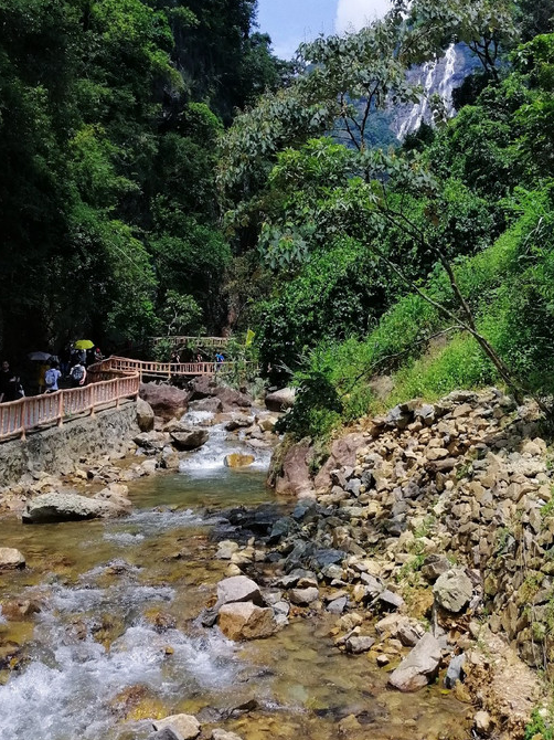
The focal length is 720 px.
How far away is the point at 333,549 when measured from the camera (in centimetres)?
1054

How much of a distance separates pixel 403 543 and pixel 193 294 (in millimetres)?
29587

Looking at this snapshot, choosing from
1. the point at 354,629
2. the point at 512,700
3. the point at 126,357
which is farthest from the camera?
the point at 126,357

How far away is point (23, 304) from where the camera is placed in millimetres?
21854

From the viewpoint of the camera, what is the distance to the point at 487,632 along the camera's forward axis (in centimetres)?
712

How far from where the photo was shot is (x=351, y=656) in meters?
7.80

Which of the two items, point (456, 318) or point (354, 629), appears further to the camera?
point (456, 318)

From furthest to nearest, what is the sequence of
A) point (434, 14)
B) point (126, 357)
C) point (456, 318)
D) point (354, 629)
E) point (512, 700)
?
point (126, 357), point (434, 14), point (456, 318), point (354, 629), point (512, 700)

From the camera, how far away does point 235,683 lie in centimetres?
736

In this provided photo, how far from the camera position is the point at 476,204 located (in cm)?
2030

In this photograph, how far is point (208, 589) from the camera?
9754mm

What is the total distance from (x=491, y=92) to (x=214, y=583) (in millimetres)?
21862

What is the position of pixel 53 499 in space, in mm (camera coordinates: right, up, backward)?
(-4017, -2307, -13574)

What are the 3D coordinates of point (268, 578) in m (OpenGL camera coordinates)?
(-0.10, -2.78, -10.05)

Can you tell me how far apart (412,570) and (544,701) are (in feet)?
10.4

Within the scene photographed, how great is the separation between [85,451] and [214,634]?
37.9 ft

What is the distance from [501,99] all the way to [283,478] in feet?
55.1

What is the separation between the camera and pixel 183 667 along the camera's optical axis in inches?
304

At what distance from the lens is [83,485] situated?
16902mm

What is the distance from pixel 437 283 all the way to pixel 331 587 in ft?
27.7

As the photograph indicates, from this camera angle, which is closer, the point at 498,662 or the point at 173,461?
the point at 498,662

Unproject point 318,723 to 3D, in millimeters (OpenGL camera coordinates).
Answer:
(374, -3068, -6588)

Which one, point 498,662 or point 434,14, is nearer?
point 498,662
